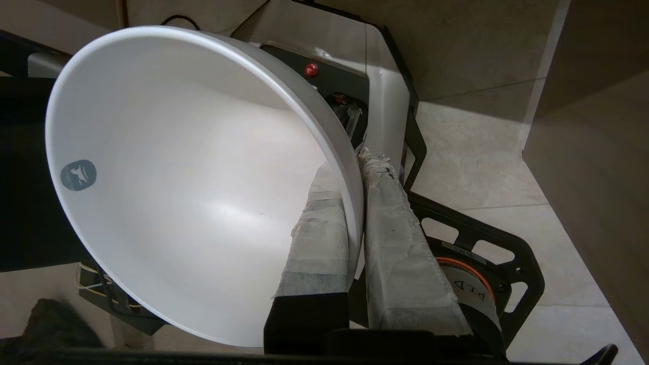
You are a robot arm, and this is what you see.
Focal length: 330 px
Operator: Of point <532, 351> and point <631, 140>, which has the smaller depth?
Robot: Closer: point <631, 140>
Operator: What's the z-distance of point <469, 158> from the camera?
Robot: About 895 mm.
Operator: Farther one, point <339, 24> or point <631, 242>?
Robot: Farther: point <339, 24>
Operator: Say the depth of point <435, 142>.
Robot: Somewhere near 912 mm.
Operator: What's the depth of point <409, 23> in this frame?
Robot: 823 mm from the camera.
